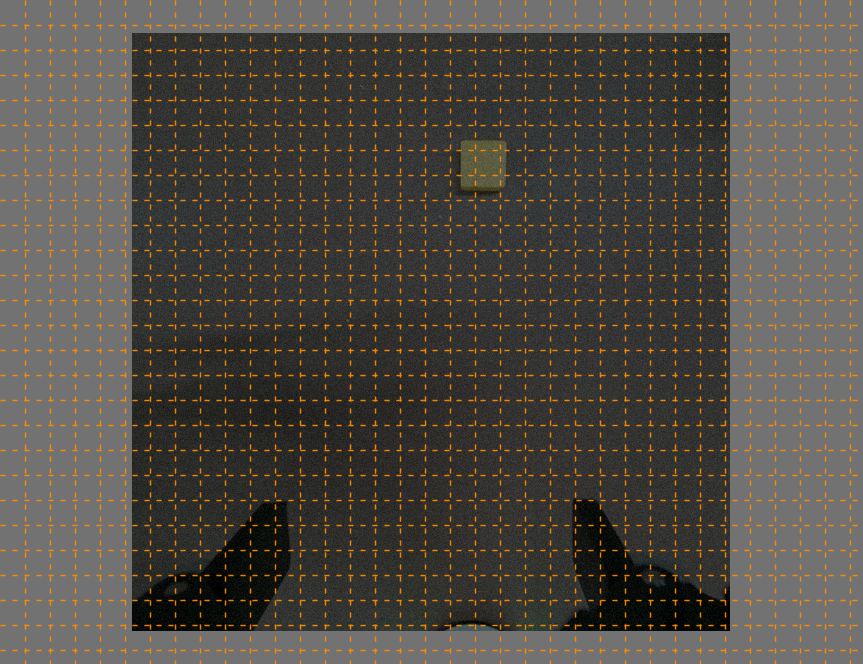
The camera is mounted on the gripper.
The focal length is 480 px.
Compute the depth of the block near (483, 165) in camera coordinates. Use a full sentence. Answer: Measured from the camera, the block near (483, 165) is 52.5 centimeters away.
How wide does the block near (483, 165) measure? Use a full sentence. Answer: The span of the block near (483, 165) from edge to edge is 5.2 centimeters.
